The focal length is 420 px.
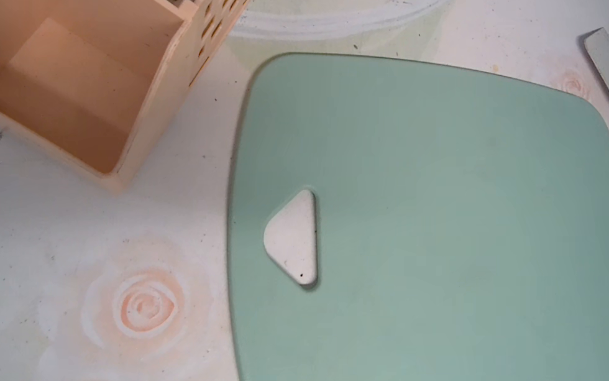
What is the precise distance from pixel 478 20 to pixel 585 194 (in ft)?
0.541

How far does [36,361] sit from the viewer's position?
0.221 metres

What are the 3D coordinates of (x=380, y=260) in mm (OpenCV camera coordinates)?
(51, 42, 280)

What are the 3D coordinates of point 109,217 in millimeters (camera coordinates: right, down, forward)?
(-105, 12, 236)

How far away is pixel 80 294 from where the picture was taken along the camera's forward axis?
22.9cm

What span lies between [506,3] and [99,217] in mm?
350

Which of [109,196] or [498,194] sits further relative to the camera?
[498,194]

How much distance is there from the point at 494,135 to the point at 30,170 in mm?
309

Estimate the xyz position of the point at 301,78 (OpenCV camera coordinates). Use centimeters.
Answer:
(-0.1, -7.2, 27.8)

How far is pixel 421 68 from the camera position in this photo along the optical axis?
1.010 feet

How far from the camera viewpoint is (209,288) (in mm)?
248

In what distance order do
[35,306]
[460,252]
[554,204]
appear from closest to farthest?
[35,306], [460,252], [554,204]

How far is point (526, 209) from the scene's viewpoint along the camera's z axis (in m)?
0.321

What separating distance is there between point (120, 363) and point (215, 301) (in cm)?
5.3

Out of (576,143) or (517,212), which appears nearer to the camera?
(517,212)

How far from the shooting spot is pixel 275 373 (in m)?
0.253

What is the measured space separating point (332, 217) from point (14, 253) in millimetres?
171

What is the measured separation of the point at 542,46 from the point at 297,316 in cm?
30.1

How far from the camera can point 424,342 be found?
0.282 metres

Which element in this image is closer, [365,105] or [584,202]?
[365,105]

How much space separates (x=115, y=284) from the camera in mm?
234

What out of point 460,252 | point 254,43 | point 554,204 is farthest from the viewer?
point 554,204

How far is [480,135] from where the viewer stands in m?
0.316
